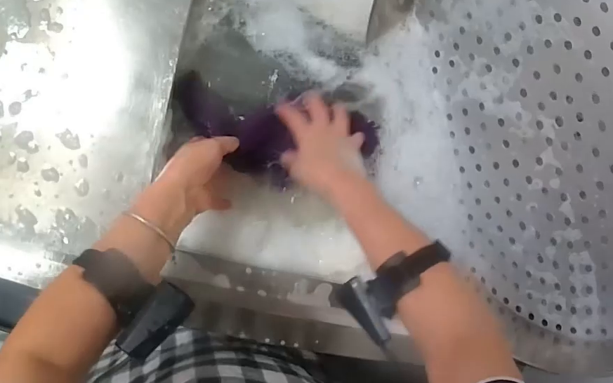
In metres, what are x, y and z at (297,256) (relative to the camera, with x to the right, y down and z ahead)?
(-0.010, 0.079, 0.525)

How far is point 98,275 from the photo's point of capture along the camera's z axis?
0.311 metres

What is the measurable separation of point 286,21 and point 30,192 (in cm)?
38.1

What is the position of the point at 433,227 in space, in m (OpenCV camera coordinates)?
(0.177, 0.047, 0.579)

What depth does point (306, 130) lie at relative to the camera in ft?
1.633

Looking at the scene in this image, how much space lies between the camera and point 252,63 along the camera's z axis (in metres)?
0.521

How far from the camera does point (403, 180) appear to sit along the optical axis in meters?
0.573

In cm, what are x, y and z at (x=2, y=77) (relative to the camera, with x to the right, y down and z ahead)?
(-35.4, -14.5, 41.1)

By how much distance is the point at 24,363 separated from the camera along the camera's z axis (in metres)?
0.238

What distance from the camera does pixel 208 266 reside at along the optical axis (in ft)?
1.561

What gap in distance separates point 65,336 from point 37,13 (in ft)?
1.299

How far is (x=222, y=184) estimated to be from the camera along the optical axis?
0.534 metres

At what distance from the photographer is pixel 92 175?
44.3cm

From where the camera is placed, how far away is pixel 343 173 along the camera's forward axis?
1.486ft

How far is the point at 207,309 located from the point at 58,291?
27.7cm
